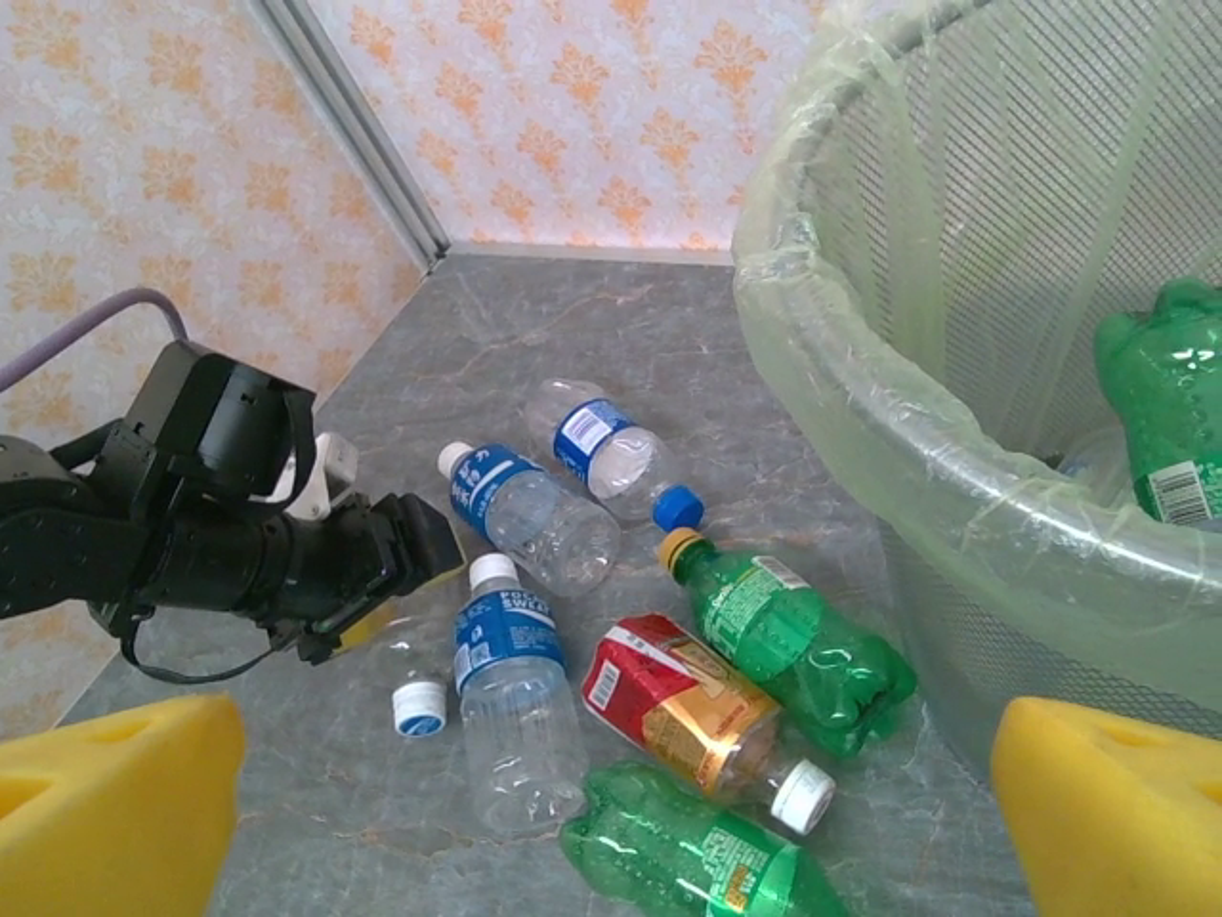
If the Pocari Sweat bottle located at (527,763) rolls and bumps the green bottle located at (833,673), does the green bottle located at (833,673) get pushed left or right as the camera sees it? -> right
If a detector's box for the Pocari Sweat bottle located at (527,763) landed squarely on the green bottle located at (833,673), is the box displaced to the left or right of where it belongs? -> right
